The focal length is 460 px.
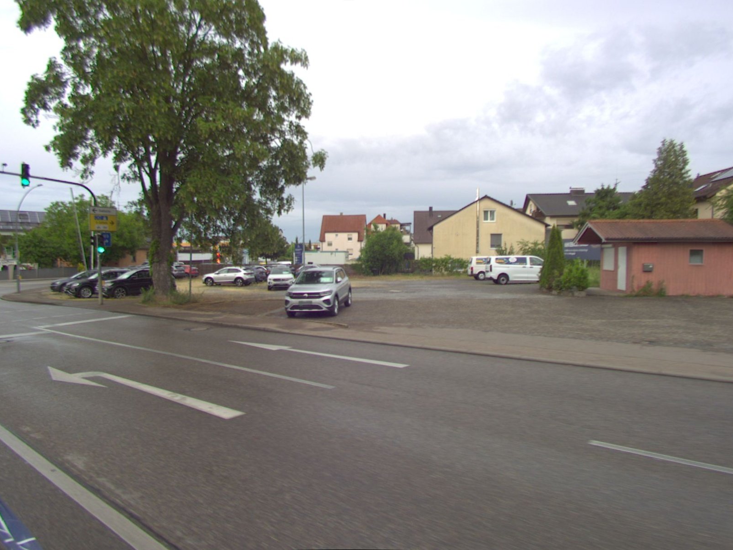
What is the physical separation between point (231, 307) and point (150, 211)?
777cm

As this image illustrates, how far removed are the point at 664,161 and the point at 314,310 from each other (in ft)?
148

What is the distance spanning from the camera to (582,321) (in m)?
13.0

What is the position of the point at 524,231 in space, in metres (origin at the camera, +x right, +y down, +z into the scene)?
(16.78, -4.49, 49.27)

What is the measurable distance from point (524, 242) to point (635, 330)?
39.7 meters

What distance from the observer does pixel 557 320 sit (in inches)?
523

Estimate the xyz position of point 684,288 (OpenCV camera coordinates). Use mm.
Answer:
(13381, 526, 19752)

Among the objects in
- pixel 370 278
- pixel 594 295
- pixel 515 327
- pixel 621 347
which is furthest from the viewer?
pixel 370 278

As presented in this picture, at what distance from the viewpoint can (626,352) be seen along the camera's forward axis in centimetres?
825

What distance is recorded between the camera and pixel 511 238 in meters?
49.5

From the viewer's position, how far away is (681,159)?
149 feet

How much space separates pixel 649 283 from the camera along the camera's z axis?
19.9m

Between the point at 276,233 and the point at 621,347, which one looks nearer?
the point at 621,347

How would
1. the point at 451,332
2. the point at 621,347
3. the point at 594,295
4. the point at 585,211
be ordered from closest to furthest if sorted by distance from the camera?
the point at 621,347
the point at 451,332
the point at 594,295
the point at 585,211

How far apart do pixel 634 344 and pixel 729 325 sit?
15.2 ft

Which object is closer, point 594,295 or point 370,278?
point 594,295

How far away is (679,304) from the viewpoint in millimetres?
16557

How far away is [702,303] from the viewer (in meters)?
16.8

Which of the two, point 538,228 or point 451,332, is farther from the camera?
point 538,228

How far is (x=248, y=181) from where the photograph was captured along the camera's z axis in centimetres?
2144

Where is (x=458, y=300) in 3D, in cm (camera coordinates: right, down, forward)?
(394, 105, 1980)

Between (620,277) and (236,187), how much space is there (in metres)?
17.6

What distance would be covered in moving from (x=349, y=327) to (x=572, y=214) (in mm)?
61817
